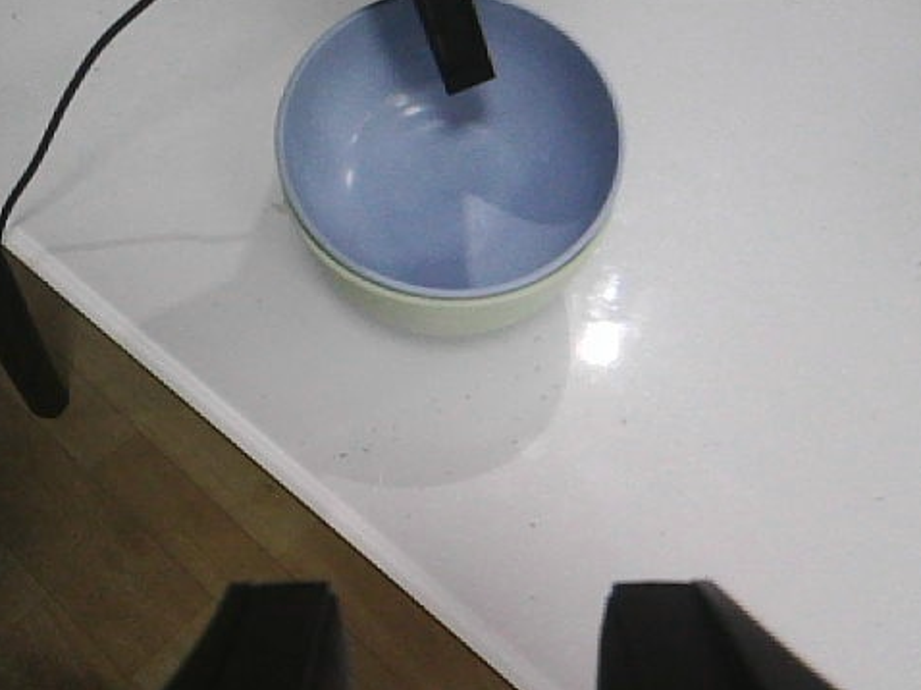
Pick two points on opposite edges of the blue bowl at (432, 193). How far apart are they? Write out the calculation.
Actual size: about 13.3 cm
Edge pixels: (278, 151), (619, 143)
Apparent size = sqrt((619 - 278)^2 + (151 - 143)^2) = 341 px
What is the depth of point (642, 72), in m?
0.497
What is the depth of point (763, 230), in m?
0.446
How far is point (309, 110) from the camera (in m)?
0.383
